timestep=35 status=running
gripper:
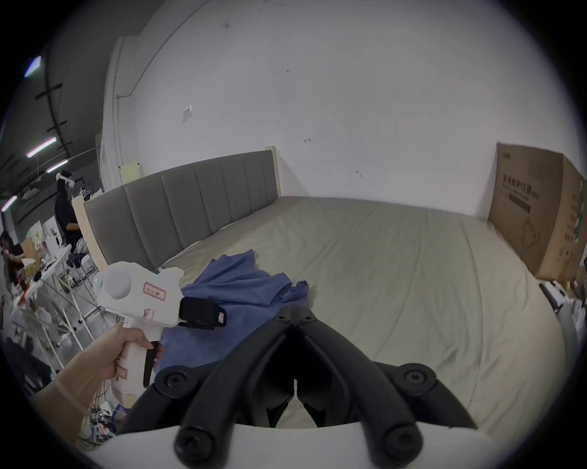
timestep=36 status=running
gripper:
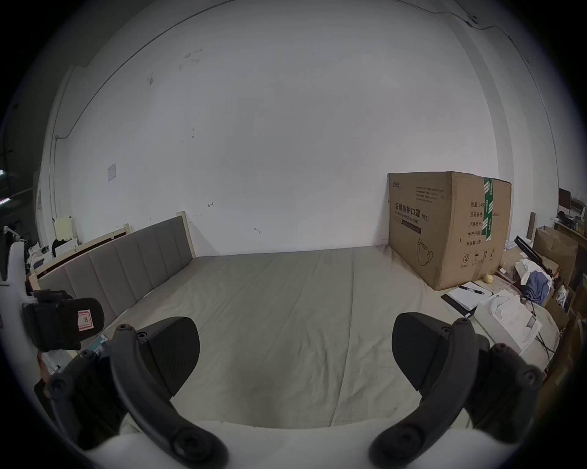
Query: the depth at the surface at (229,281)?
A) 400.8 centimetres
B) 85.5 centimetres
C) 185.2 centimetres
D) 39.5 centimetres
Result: B
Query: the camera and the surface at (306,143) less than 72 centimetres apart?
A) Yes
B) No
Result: B
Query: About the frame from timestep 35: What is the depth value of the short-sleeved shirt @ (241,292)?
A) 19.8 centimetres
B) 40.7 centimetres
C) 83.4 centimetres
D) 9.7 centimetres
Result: B
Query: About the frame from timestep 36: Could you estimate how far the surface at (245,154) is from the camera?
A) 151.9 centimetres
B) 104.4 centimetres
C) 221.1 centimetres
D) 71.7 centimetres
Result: B
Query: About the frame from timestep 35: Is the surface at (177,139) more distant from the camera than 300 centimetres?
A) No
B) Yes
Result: A
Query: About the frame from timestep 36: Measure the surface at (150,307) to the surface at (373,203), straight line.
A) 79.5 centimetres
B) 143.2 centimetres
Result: B
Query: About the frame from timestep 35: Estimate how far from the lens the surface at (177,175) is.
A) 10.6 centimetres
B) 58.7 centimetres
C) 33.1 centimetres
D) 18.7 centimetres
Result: B
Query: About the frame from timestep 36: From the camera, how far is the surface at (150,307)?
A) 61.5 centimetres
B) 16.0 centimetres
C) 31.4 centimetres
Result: A
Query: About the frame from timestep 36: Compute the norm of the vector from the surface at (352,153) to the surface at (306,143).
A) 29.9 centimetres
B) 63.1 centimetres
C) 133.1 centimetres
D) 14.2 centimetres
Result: A
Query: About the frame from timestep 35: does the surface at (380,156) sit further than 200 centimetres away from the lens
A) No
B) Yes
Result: A
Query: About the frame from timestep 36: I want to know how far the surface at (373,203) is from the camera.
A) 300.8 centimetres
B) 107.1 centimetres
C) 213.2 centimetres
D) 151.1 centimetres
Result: B
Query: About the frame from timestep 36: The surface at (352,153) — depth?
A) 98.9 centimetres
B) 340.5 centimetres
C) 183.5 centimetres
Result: A
